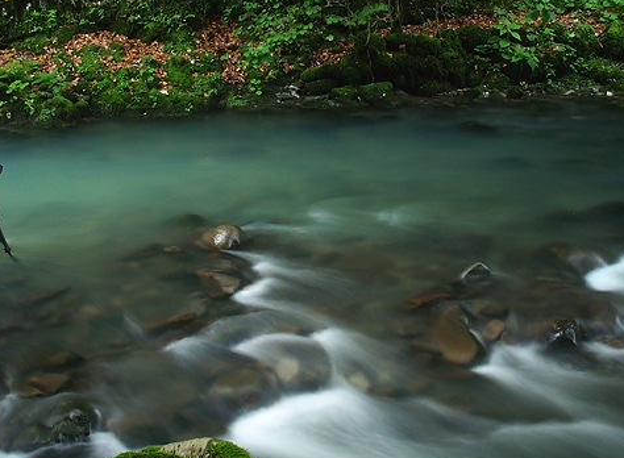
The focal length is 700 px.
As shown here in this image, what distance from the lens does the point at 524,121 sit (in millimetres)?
5389

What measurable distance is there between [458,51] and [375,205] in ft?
5.76

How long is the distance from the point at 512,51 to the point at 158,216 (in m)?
3.12

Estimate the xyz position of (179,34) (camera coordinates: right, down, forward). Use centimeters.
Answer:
(-87, -128, 456)

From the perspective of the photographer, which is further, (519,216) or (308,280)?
(519,216)

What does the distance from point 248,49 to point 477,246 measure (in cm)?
213

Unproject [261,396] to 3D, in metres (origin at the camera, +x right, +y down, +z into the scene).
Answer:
(-0.21, 0.71, 2.92)

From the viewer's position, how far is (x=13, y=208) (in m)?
3.67

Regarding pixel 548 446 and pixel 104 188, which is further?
pixel 104 188

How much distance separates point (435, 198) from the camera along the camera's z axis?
14.9ft

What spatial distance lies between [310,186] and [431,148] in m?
1.16

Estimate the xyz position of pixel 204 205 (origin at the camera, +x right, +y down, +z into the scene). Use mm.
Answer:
(-658, -141, 4235)

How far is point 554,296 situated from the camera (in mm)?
3582

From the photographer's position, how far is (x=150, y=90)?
14.5 feet

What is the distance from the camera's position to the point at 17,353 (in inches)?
117

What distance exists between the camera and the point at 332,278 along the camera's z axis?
3678 mm

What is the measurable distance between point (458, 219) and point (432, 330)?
3.96 feet

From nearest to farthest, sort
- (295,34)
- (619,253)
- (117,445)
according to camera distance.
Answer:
(117,445)
(619,253)
(295,34)

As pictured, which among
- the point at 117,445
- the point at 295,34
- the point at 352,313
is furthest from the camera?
the point at 295,34

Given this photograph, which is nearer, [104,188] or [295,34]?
[104,188]

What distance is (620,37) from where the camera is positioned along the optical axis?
5.32m

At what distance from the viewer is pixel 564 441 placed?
2737 millimetres

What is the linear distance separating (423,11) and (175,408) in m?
3.70
